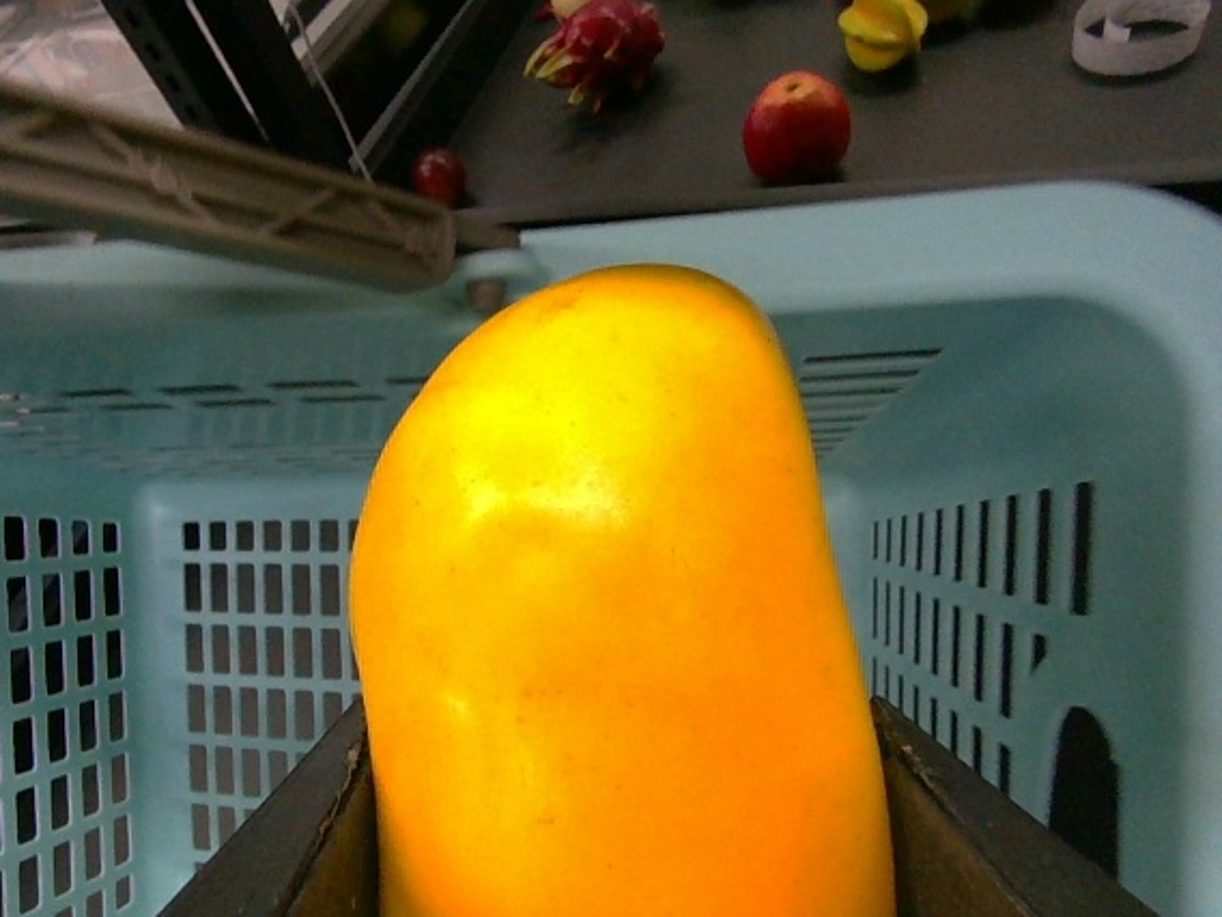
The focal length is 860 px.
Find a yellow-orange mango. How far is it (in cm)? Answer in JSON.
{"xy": [620, 668], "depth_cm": 7.3}
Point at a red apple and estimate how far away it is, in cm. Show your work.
Pixel: (797, 128)
Endpoints: (743, 128), (850, 128)
Apparent size = 850 − 743 = 107 px
Physical size ≈ 9.0 cm
Depth = focal length × physical size ÷ apparent size = 860 × 9.0 ÷ 107 = 72.3 cm
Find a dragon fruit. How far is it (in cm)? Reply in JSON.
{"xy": [594, 50], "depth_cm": 85.9}
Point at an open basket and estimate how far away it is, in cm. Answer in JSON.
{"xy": [63, 646], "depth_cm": 35.6}
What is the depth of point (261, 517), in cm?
37.9
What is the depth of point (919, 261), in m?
0.141
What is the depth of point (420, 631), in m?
0.079
